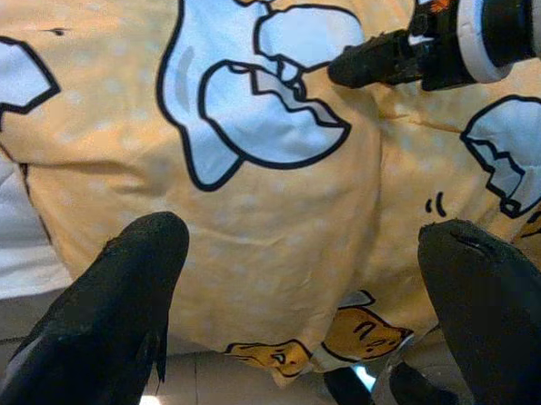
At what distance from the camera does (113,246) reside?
0.257ft

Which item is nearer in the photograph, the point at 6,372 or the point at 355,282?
the point at 6,372

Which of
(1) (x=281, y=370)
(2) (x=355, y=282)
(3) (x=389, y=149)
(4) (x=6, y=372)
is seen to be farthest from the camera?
(1) (x=281, y=370)

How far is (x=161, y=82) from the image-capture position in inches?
11.11

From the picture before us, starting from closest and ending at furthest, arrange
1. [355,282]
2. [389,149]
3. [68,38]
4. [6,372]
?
[6,372]
[68,38]
[389,149]
[355,282]

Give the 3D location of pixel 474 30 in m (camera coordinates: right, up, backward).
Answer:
(0.119, 0.101, -0.214)

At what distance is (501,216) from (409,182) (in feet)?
0.388

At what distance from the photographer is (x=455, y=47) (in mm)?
226

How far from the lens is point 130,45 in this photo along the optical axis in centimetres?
28.4

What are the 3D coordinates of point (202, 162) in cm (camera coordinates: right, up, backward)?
(-5.0, 2.9, -27.1)

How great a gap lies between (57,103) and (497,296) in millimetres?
279

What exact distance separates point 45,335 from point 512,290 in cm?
7.9

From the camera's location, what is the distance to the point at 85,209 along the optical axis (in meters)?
0.268

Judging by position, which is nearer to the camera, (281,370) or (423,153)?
(423,153)

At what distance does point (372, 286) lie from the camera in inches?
15.79

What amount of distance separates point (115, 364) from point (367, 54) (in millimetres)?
266

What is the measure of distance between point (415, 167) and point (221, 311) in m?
0.217

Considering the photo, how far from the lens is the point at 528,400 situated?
61 millimetres

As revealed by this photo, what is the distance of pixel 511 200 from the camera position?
0.357 m

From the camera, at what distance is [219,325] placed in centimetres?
34.4

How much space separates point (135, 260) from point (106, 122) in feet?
0.708

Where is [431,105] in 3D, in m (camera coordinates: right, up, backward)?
(0.148, 0.089, -0.337)

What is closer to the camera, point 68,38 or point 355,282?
point 68,38
